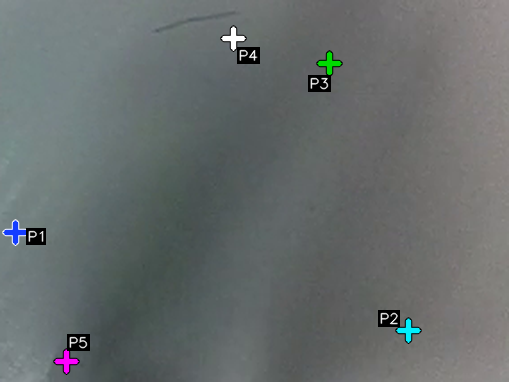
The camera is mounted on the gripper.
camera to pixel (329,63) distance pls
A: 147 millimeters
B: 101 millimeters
B

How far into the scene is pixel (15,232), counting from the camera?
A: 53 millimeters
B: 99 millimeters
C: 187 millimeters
B

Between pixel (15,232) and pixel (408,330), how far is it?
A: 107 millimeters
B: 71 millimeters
B

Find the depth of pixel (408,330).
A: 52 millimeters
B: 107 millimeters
B

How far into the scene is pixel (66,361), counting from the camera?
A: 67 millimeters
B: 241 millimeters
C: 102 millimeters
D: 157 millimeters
C

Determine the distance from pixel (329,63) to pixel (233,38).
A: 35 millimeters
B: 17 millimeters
B

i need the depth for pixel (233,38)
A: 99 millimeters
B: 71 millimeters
A

